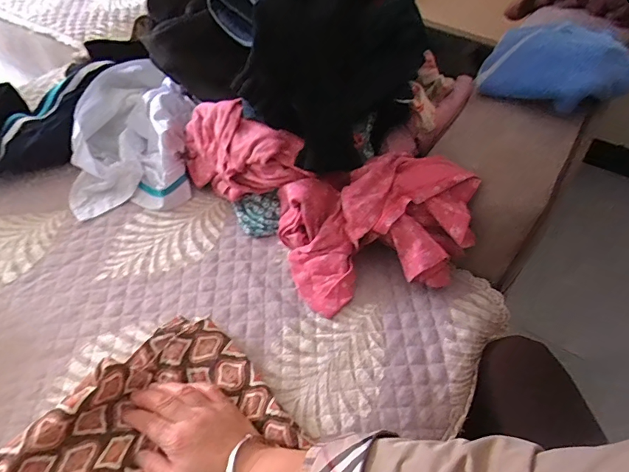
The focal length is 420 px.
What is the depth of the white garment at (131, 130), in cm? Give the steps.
Edge pixels: (144, 59), (145, 208)
True size ≈ 23.8 cm
Apparent size = √((145 − 144)² + (208 − 59)²) = 149 px
Distance from the camera = focal length × true size ÷ apparent size = 420 × 23.8 ÷ 149 = 67.1 cm
